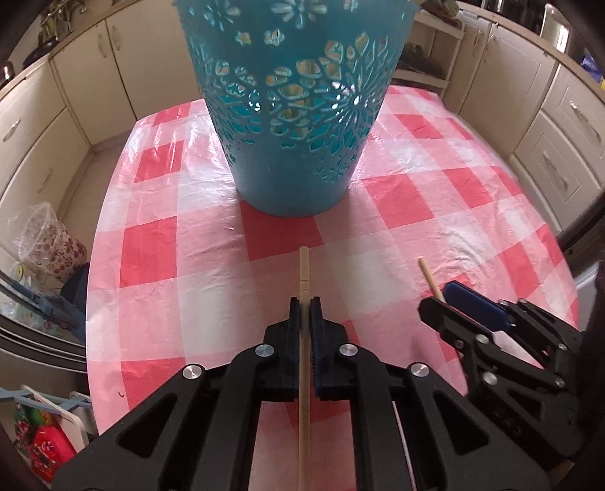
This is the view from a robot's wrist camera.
<question>Please verify whether the lens is less than 2 inches from the spot at pixel x=301, y=60.</question>
<answer>no</answer>
<question>Which object lies further away from the lens, the spot at pixel x=376, y=421 or the spot at pixel x=270, y=322?</question>
<answer>spot at pixel x=270, y=322</answer>
<question>Tell me the distance from the camera to the spot at pixel x=374, y=152. [inches]</question>
<answer>9.0</answer>
<question>Under 3 inches from the camera, the spot at pixel x=219, y=425?</question>
<answer>yes</answer>
<question>Which would the camera see as farther away: the spot at pixel x=295, y=411 or the spot at pixel x=473, y=220?</question>
<answer>spot at pixel x=473, y=220</answer>
